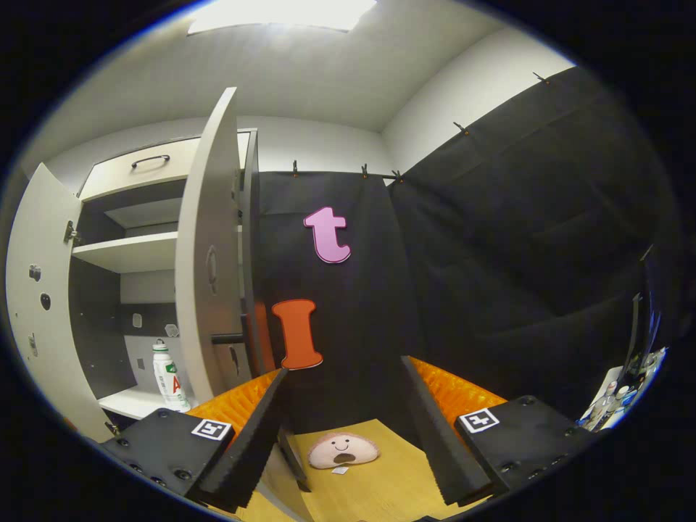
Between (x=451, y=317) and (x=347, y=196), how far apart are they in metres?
0.75

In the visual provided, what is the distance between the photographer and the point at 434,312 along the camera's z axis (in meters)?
0.91

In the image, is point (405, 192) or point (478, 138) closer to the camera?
point (478, 138)

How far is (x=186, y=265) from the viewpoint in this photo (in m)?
0.13

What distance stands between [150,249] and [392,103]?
78.58 inches

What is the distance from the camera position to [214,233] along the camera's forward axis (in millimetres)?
205

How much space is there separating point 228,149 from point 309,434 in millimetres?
1125

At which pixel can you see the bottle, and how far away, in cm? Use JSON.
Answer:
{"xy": [169, 377], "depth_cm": 33.8}

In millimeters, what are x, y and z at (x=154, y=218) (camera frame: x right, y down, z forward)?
(-527, -138, 461)

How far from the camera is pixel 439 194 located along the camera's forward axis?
90.0 centimetres

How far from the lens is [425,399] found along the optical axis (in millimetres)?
88

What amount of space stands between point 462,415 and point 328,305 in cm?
79.7

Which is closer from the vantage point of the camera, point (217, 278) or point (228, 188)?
point (217, 278)

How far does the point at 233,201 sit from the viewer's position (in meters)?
0.32

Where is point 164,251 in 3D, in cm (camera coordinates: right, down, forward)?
(-38.1, -2.6, 37.2)

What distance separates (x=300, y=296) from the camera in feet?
2.70

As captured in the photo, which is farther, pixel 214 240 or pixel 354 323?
pixel 354 323

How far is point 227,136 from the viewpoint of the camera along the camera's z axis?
0.750 ft
